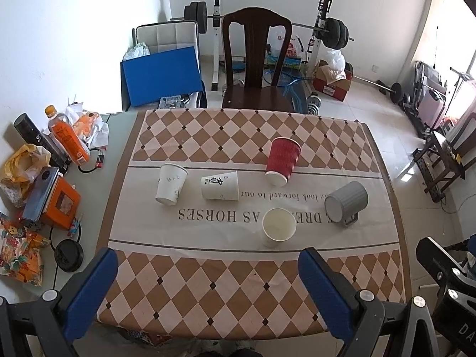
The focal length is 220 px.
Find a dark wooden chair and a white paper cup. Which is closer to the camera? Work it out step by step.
Dark wooden chair: pixel (255, 64), depth ≈ 120.5 cm
White paper cup: pixel (278, 227), depth ≈ 45.3 cm
Comparison: 45.3 < 120.5
Closer to the camera: white paper cup
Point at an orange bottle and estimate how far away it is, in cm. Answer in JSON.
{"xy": [64, 134], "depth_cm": 51.9}
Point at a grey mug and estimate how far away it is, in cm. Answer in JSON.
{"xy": [346, 200], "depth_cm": 46.0}
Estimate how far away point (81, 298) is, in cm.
7.1
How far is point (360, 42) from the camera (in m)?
1.680
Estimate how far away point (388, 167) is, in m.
1.450
